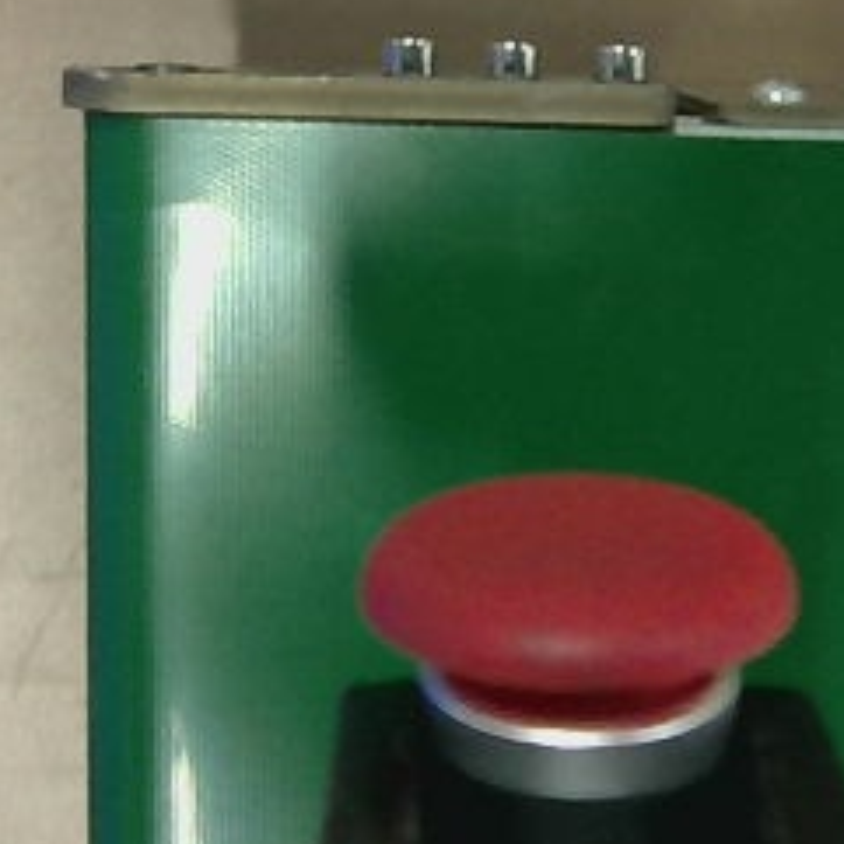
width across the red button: 1.6 inches
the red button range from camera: 5.8 inches
